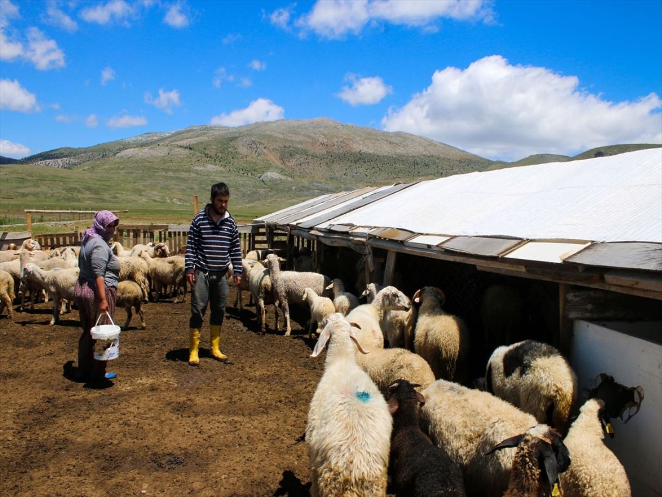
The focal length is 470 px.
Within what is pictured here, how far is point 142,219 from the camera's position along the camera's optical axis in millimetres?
43750

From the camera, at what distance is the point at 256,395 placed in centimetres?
628

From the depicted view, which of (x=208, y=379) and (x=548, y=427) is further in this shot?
(x=208, y=379)

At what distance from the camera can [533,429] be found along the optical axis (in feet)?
10.8

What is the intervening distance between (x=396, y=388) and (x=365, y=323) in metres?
2.50

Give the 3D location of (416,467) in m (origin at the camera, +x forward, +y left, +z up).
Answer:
(3.46, -0.64, -1.62)

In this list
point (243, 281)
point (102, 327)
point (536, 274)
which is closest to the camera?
point (536, 274)

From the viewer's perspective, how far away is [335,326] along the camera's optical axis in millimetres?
5453

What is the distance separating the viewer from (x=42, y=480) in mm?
4211

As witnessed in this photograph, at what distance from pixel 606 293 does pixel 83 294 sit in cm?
610

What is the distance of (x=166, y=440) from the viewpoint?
498 centimetres

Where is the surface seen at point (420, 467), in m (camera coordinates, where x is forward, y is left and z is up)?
(3.43, -0.66, -1.61)

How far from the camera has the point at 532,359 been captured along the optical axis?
448cm

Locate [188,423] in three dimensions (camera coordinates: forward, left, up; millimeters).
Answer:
(5406, 1649, -2027)

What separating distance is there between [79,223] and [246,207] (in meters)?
47.9

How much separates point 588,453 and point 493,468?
684 millimetres

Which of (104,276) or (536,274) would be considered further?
(104,276)

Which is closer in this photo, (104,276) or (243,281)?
(104,276)

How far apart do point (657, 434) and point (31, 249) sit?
15.3 m

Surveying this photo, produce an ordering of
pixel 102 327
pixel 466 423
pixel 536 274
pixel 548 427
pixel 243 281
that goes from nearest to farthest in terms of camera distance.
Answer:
pixel 548 427
pixel 466 423
pixel 536 274
pixel 102 327
pixel 243 281

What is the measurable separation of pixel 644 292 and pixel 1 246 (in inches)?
718

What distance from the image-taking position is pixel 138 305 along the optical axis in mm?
9516

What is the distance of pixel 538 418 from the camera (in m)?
4.22
